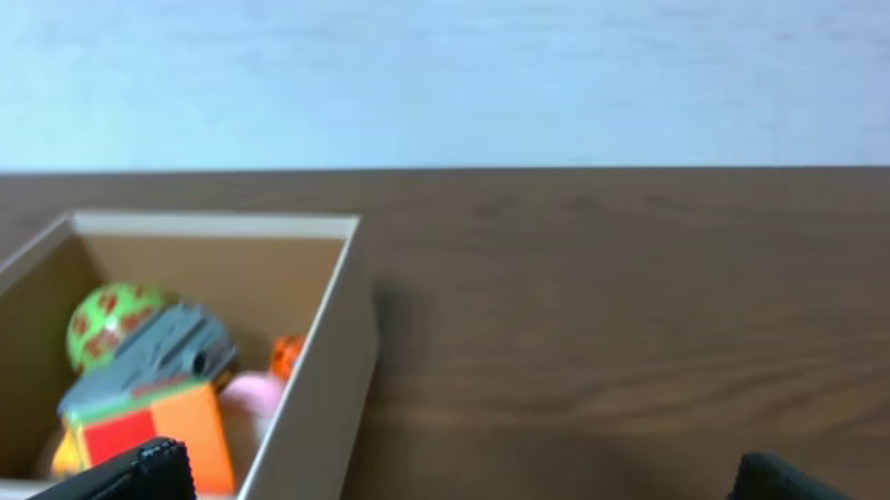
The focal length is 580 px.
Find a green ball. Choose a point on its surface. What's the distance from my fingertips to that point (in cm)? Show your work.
Where the fingertips would meet: at (456, 492), depth ≈ 9.5 cm
Green ball: at (120, 303), depth ≈ 33.4 cm
Forward = object depth − fingertip depth = 33.4 − 9.5 = 23.9 cm
Right of the fingertips ≈ -19.6 cm
Down from the fingertips ≈ -2.2 cm
Total distance = √(forward² + right² + down²) = √(23.9² + (-19.6)² + (-2.2)²) = 31.0 cm
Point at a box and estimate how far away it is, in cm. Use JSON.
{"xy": [271, 267], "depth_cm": 35.7}
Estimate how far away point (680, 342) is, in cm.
39.1
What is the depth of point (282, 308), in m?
0.379
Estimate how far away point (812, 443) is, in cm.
32.1
